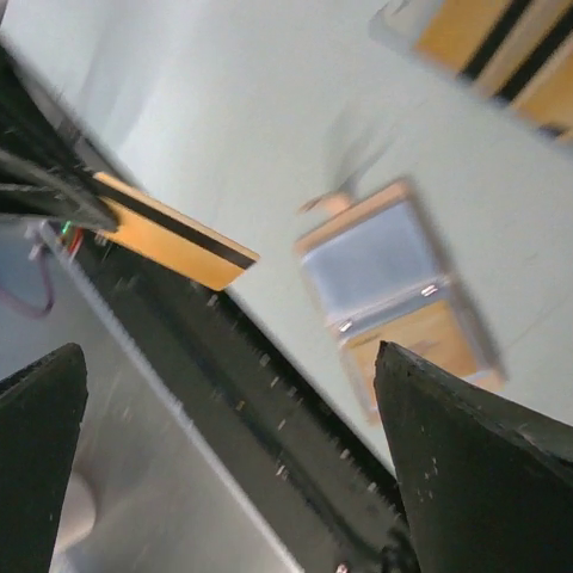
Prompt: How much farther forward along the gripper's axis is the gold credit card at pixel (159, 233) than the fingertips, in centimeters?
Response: Roughly 10.0 cm.

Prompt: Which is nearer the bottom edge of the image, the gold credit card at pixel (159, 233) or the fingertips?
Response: The fingertips.

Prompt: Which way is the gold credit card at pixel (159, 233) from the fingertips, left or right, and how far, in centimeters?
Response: Left: 3.5 cm.

